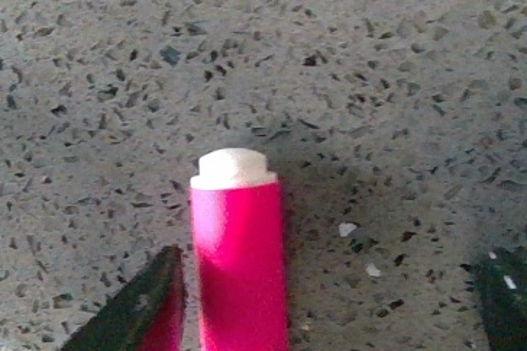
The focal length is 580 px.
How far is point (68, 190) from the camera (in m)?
0.117
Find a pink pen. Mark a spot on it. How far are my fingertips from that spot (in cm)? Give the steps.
Where the fingertips would meet: pixel (321, 267), depth ≈ 10.0 cm
Pink pen: pixel (235, 189), depth ≈ 9.8 cm
Forward = object depth - fingertip depth = 9.8 - 10.0 = -0.2 cm
Right of the fingertips ≈ -1.5 cm
Down from the fingertips ≈ -1.4 cm
Total distance = √(forward² + right² + down²) = √((-0.2)² + (-1.5)² + (-1.4)²) = 2.1 cm
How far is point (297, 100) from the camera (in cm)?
10.8
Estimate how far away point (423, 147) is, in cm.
10.3
